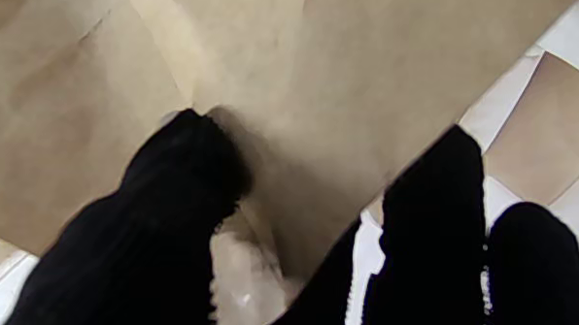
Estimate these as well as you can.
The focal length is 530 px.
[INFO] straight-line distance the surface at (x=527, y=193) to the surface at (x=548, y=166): 2.7 cm
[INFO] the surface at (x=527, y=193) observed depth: 42.9 cm
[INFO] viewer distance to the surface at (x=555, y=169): 42.8 cm
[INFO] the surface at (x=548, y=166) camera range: 43.1 cm
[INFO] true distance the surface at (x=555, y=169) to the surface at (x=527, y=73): 9.0 cm
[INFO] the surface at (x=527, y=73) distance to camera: 46.4 cm
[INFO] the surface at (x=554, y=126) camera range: 44.0 cm
